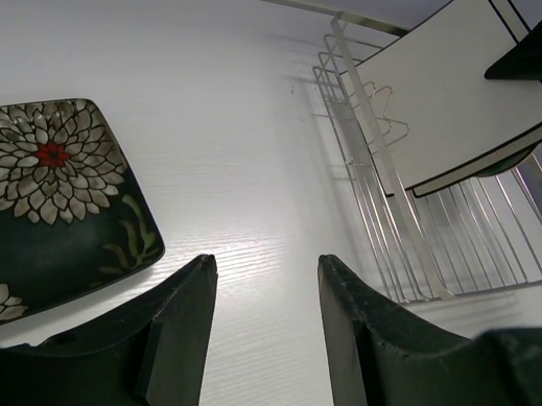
the depth at point (455, 281)?
=> Approximately 22.0 in
How far is point (512, 214) from me, looking through this camera?
=> Approximately 27.6 in
So how far away from us is the rack seen at (467, 243) in this picture? Answer 'null' if you can't see it.
=> Approximately 24.0 in
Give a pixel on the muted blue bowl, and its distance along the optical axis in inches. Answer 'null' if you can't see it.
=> null
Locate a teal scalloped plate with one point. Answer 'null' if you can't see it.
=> null
